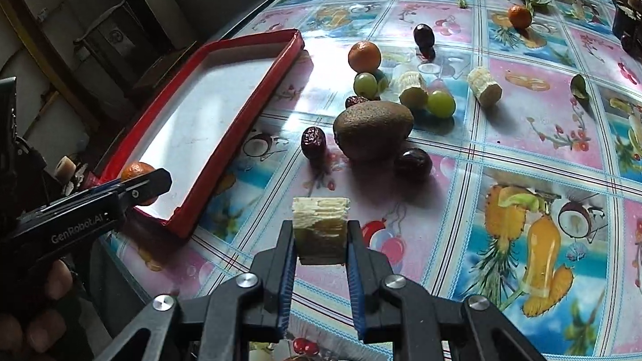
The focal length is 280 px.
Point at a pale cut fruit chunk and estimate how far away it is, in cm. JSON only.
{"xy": [320, 220], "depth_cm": 10.3}
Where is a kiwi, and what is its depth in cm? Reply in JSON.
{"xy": [370, 131], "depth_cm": 19.1}
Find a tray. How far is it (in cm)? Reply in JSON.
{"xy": [191, 131], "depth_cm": 32.1}
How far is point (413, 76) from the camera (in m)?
0.227
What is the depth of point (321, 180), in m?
0.223
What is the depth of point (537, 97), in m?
0.201
